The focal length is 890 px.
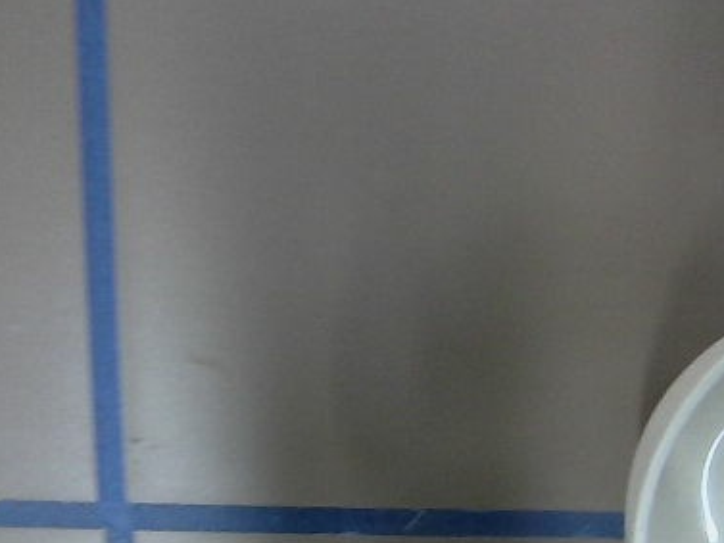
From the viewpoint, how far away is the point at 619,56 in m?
0.332

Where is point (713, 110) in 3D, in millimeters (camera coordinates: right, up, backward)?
(130, 60, -331)

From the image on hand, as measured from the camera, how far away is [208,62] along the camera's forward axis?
0.340 metres

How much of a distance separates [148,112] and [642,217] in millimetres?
190

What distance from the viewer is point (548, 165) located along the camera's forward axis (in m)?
0.336

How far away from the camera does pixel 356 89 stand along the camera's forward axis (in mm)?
338

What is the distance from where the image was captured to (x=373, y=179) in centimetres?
34.0

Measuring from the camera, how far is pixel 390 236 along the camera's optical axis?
341 mm

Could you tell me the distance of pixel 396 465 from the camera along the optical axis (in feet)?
1.137

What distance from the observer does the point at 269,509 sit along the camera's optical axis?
349 mm

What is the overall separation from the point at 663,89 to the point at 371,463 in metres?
0.180

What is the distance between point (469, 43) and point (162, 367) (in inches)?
6.70

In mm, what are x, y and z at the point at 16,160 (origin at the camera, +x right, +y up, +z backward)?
(-132, 42, -349)

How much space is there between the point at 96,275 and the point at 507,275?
0.158 m

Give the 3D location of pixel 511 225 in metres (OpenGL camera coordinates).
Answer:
(0.057, 0.017, -0.338)

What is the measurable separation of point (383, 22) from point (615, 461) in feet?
0.623

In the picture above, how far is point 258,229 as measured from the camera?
0.343 metres

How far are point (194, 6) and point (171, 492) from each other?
0.612ft
